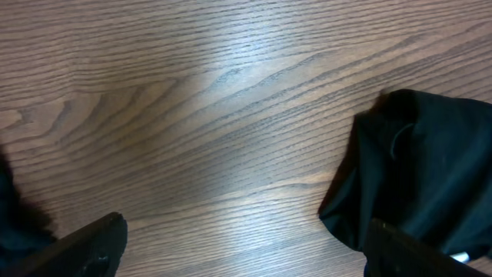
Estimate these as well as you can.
Where does the black garment at (417, 184) sit, left or right, with respect to the gripper?

right

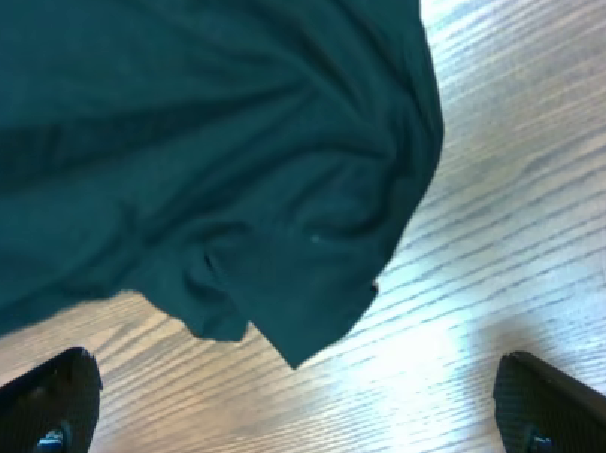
Where does the black garment at (132, 105) sit, left or right, with respect to the gripper?

left

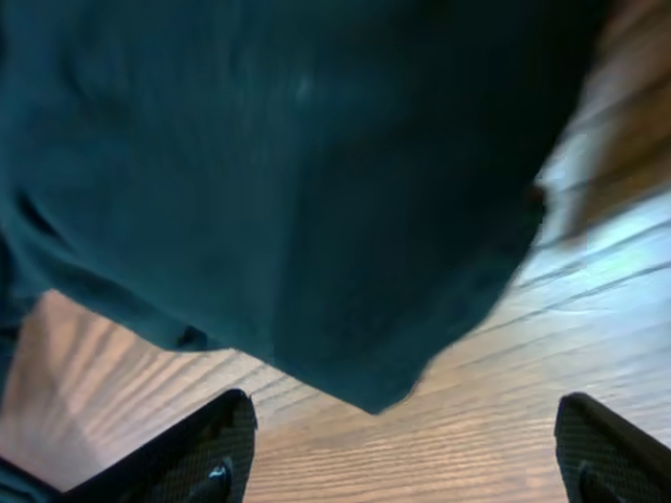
Where does the black garment at (255, 161) sit, left or right, with respect to the gripper?

left

